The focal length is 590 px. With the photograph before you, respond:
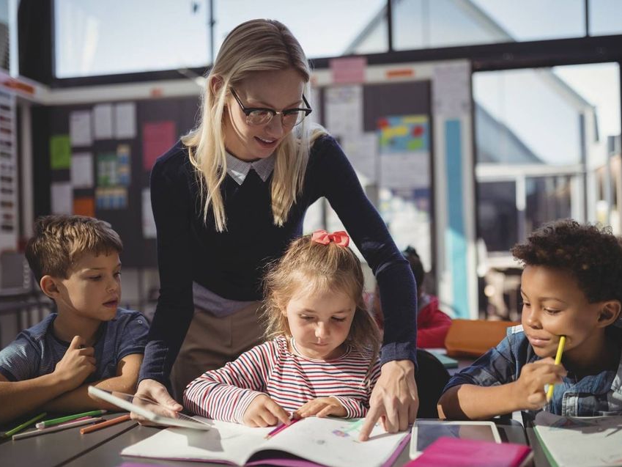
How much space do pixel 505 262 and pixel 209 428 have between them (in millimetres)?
3736

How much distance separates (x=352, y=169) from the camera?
4.35ft

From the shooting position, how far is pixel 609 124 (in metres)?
4.07

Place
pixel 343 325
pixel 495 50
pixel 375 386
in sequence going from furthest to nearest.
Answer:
pixel 495 50 > pixel 343 325 > pixel 375 386

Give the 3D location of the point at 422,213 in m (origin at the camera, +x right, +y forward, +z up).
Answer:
(0.78, 4.15, 0.14)

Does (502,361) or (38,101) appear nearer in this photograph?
(502,361)

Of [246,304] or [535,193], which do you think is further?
[535,193]

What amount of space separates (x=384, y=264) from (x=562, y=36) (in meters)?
3.45

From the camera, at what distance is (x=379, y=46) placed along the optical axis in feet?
14.1

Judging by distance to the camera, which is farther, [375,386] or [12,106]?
[12,106]

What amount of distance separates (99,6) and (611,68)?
3.85 m

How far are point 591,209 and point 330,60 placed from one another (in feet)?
7.83

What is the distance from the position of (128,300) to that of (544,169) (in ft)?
11.2

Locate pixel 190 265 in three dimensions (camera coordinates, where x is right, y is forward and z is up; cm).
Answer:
(-27, 133, -7)

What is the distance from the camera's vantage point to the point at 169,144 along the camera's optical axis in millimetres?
4502

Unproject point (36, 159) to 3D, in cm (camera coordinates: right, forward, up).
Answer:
(-219, 472, 59)

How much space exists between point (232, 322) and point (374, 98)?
3.09m

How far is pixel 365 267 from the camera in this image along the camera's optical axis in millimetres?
3547

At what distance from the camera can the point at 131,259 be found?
4.48 meters

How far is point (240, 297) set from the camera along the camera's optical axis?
143 centimetres

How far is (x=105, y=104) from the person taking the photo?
459 centimetres

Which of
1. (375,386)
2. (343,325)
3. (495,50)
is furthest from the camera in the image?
(495,50)

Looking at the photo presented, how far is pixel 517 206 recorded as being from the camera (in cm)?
466
